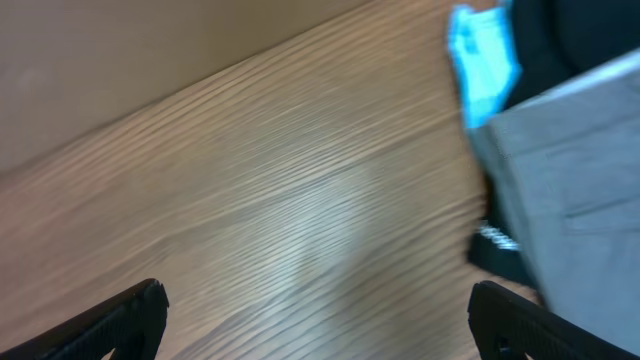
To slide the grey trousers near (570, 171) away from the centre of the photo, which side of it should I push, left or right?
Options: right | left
left
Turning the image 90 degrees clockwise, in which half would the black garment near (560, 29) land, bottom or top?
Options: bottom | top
bottom
